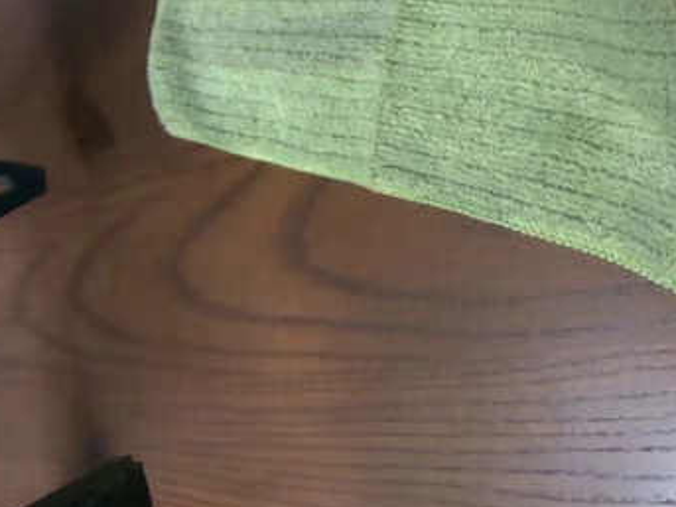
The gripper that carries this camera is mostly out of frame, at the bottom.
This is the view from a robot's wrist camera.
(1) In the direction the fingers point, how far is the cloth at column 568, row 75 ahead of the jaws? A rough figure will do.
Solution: 5 inches
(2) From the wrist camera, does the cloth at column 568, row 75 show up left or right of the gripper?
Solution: right
